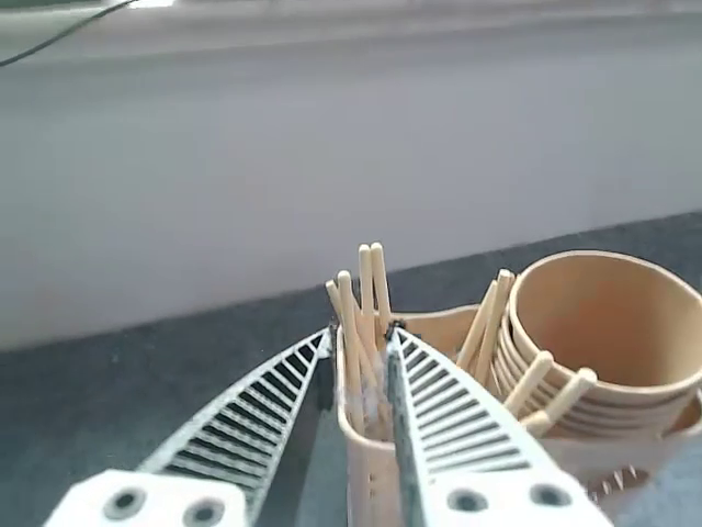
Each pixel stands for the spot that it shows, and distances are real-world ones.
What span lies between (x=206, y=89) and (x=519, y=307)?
0.26m

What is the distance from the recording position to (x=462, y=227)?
503 millimetres

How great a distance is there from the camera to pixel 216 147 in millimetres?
381

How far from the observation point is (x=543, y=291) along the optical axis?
22.2 cm

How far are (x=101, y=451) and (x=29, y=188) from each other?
0.20 m

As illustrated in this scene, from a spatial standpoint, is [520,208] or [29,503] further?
[520,208]

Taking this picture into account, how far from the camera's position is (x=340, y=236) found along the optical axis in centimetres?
46.6

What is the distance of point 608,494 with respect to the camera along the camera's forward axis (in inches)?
8.63

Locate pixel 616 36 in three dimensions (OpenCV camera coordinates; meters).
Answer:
(0.224, -0.191, 0.419)

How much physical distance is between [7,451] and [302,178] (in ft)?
1.00

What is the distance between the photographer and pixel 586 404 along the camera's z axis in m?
0.18

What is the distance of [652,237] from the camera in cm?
54.5

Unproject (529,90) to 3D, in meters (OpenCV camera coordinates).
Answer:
(0.153, -0.149, 0.428)

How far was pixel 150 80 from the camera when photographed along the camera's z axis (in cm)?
33.8

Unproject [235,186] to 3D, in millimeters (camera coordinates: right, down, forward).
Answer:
(-95, -64, 406)

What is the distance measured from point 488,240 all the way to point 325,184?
0.649 ft

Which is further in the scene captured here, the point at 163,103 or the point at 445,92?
the point at 445,92

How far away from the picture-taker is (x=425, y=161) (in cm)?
44.3

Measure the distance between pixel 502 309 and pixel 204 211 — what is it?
28.1 centimetres

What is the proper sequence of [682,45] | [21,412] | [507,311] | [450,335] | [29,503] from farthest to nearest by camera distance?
[682,45] > [21,412] > [29,503] > [450,335] > [507,311]

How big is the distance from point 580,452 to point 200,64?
319mm

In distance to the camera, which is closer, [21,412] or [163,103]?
[163,103]

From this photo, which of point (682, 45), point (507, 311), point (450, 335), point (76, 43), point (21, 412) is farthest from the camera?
point (682, 45)
